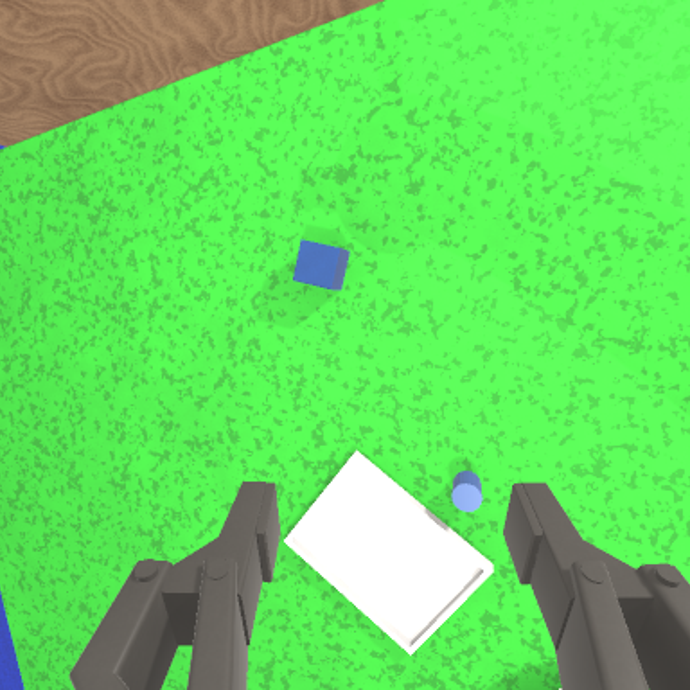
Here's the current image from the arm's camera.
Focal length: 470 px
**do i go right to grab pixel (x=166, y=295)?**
no

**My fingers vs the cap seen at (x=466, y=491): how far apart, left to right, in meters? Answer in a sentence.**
In the left-right direction, the cap seen at (x=466, y=491) is displaced from the claw by 0.073 meters to the right.

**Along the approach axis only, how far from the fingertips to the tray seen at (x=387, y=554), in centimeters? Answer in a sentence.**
Along the gripper's pointing direction, the tray seen at (x=387, y=554) lies ahead of the fingertips by 17.2 centimeters.

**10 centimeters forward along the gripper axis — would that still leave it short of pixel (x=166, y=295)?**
yes

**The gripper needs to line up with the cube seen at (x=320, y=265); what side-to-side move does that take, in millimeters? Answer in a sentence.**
The side offset from the fingertips to the cube seen at (x=320, y=265) works out to 35 millimeters to the left.

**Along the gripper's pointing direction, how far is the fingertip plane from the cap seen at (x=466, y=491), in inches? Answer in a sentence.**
To be level with the cap seen at (x=466, y=491), the gripper must still advance 6.4 inches.

